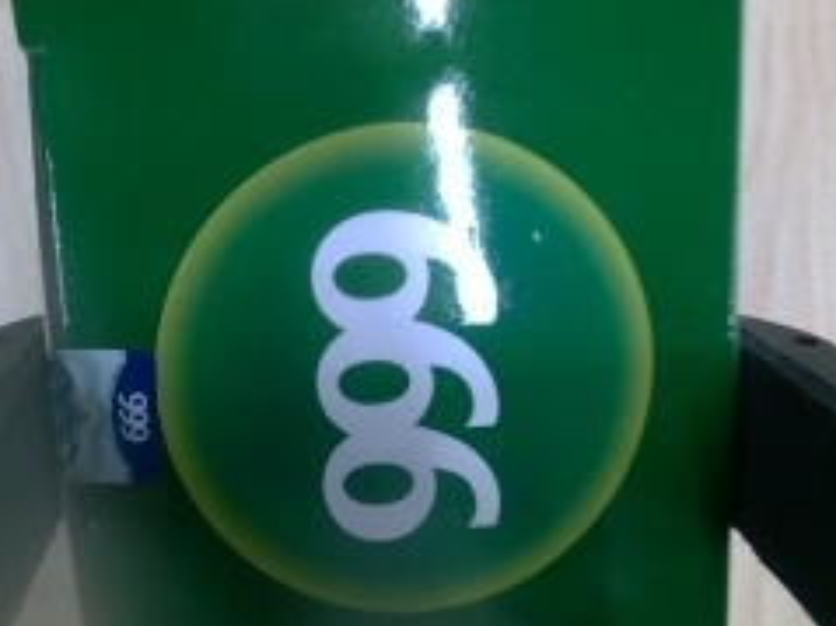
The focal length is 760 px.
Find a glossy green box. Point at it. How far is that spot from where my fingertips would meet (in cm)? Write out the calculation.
Where the fingertips would meet: pixel (380, 348), depth ≈ 11.2 cm
Glossy green box: pixel (390, 169), depth ≈ 7.5 cm
Forward = object depth - fingertip depth = 7.5 - 11.2 = -3.7 cm
Right of the fingertips ≈ -0.2 cm
Down from the fingertips ≈ -2.0 cm
Straight-line distance = √(forward² + right² + down²) = √((-3.7)² + (-0.2)² + (-2.0)²) = 4.2 cm
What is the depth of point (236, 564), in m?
0.08
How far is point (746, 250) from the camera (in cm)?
15.2
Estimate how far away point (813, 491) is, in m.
0.07
